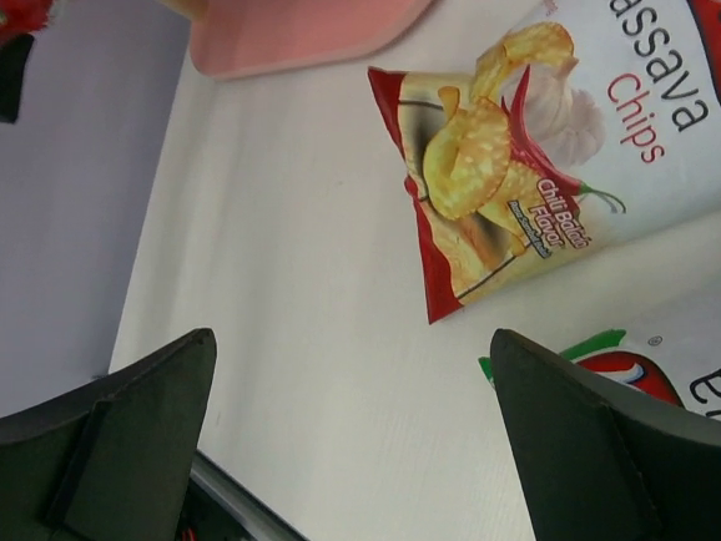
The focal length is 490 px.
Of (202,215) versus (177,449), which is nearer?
(177,449)

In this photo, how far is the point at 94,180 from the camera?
0.671m

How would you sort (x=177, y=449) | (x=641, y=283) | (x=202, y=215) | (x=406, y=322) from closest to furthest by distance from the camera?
(x=177, y=449), (x=641, y=283), (x=406, y=322), (x=202, y=215)

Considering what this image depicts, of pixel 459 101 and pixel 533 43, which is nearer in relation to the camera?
pixel 533 43

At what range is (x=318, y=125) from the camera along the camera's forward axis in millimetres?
473

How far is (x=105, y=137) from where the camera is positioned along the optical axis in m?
0.672

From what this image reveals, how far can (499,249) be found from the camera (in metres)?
0.270

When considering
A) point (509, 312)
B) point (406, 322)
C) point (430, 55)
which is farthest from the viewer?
point (430, 55)

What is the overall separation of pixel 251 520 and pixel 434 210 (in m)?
0.332

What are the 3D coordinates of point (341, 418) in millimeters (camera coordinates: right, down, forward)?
(-16, 119, 392)

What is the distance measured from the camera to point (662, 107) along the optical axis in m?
0.216

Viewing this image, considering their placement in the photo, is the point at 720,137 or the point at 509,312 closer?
the point at 720,137

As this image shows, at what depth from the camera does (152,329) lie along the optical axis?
623 mm

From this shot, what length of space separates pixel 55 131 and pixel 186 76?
0.608 ft

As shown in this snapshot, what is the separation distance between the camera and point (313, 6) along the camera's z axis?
46.2cm

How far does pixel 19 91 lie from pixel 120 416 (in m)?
0.462

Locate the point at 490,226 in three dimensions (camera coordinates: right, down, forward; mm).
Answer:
(70, -24, 265)

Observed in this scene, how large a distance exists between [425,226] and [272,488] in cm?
27.9

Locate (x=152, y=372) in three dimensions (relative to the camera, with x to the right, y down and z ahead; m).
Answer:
(-0.046, 0.022, 0.106)

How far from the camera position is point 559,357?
11.7 centimetres

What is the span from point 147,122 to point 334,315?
48.3 centimetres

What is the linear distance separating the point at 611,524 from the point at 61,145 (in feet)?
2.410

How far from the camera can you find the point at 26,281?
63.5 cm
